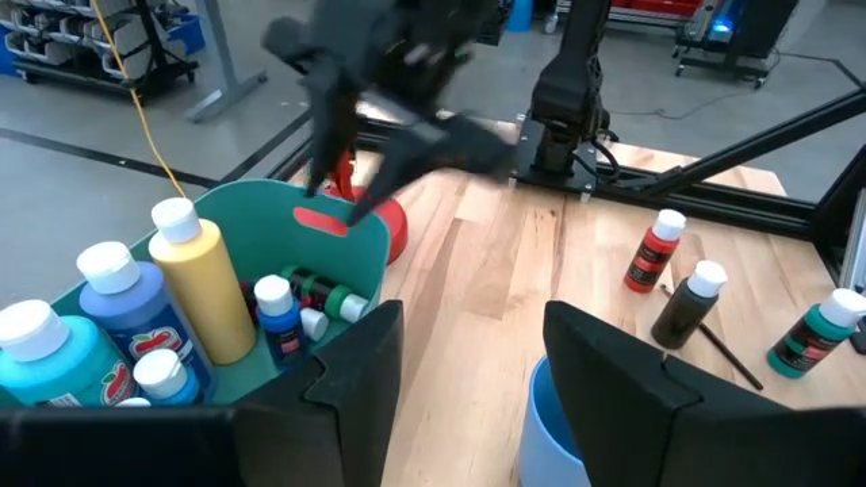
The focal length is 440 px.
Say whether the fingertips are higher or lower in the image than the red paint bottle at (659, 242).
Lower.
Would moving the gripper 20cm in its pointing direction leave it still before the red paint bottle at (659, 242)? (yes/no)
Yes.
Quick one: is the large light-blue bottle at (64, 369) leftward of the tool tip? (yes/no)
Yes.
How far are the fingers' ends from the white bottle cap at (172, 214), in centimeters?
28.9
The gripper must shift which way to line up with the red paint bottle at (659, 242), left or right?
right
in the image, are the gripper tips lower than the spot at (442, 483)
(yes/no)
No.
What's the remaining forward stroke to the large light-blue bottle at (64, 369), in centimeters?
11.4
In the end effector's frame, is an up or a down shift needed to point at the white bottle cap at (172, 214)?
down
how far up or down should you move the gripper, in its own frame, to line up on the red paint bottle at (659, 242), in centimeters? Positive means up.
-9.6
